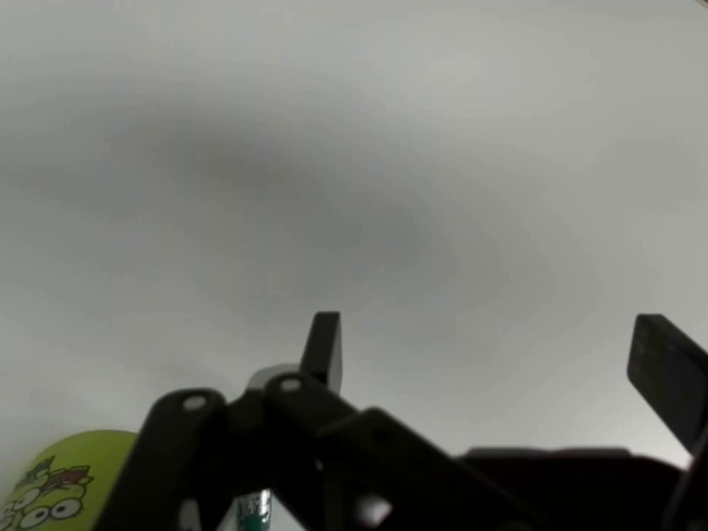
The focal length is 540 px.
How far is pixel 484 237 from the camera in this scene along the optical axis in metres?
0.260

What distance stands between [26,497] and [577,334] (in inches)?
10.73

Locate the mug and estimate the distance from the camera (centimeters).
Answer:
(79, 472), 24.6 centimeters

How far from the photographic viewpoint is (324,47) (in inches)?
8.69

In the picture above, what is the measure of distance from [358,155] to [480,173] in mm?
58

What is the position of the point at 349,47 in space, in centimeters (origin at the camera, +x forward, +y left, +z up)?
(22.2, 0.1, 8.9)

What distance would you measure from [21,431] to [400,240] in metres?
0.198

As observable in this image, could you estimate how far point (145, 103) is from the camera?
0.220 metres

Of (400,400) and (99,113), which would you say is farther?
(400,400)

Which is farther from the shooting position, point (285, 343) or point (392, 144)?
point (285, 343)

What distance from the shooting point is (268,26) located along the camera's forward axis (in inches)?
8.49

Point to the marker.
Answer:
(255,510)

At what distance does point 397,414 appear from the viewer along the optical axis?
29.0 centimetres

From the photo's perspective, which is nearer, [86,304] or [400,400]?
[86,304]

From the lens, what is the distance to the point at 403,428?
0.309 feet

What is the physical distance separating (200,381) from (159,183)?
0.320 feet

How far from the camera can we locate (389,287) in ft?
0.861

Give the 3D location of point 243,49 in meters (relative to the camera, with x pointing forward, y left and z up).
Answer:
(0.217, 0.043, 0.085)

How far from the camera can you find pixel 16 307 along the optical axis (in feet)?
0.794
